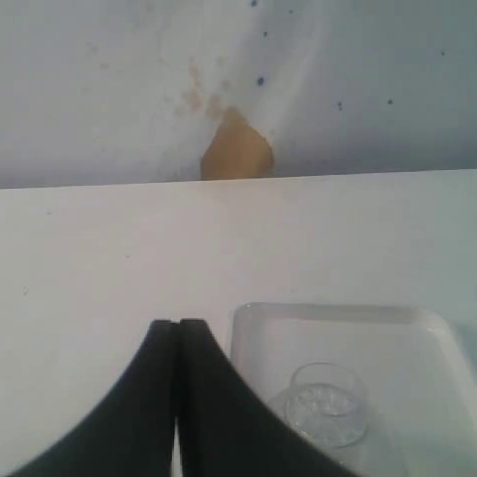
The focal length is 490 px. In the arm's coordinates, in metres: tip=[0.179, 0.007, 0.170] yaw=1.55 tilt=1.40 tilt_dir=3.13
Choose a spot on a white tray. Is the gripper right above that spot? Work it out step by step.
White tray: pixel (404, 353)
Spot straight below the gripper: below the picture
Error right in the picture ≈ 0.165 m
Error up in the picture ≈ 0.186 m
Picture right, in the arm's axes = (cos(yaw), sin(yaw)) = (cos(1.55), sin(1.55)) = (0.021, 1.000)
Picture up, in the arm's axes = (-sin(yaw), cos(yaw)) = (-1.000, 0.021)
Move = error right * picture right + error up * picture up = 0.165 * (0.021, 1.000) + 0.186 * (-1.000, 0.021) = (-0.183, 0.169) m
Target = tip + move = (0.179, 0.007) + (-0.183, 0.169) = (-0.004, 0.176) m
Length of the move = sqrt((-0.183)^2 + 0.169^2) = 0.249 m
Lined up (within 0.02 m)? 0.249 >= 0.02, so no
